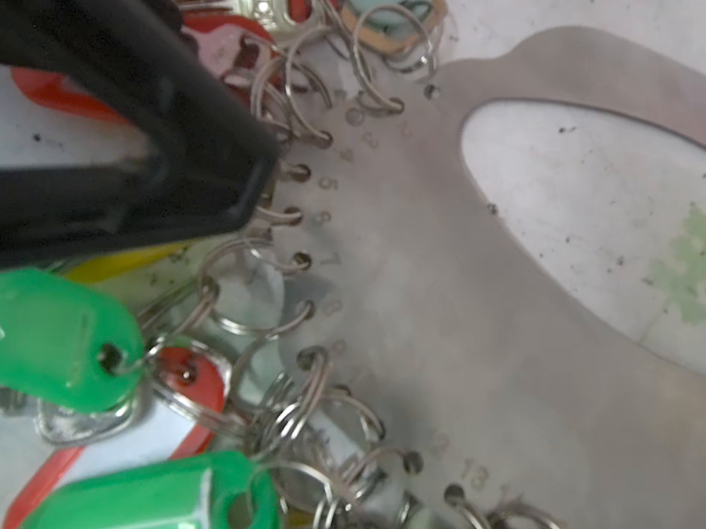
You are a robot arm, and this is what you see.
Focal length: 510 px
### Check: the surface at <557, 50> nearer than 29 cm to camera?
Yes

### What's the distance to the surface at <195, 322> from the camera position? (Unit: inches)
The depth is 5 in.

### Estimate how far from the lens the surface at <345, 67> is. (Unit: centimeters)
Around 13 cm.

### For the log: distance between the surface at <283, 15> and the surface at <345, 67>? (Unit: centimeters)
It's about 2 cm.

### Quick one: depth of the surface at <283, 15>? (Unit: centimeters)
13 cm, roughly.

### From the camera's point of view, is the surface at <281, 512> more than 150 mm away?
No

